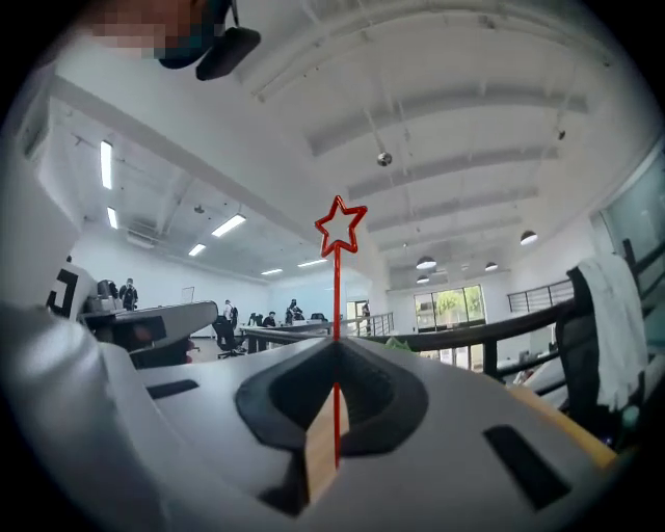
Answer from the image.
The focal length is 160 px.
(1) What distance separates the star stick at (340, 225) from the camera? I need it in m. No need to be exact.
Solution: Around 2.90 m.
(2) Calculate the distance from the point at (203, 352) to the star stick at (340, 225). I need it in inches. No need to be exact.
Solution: Around 181 in.
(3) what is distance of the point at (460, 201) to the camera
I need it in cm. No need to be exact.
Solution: Around 345 cm.
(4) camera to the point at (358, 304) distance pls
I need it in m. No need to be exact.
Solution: Around 5.86 m.
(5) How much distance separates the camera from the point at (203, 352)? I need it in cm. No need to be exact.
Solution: Around 299 cm.
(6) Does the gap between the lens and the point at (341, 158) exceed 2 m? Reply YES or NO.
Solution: YES.
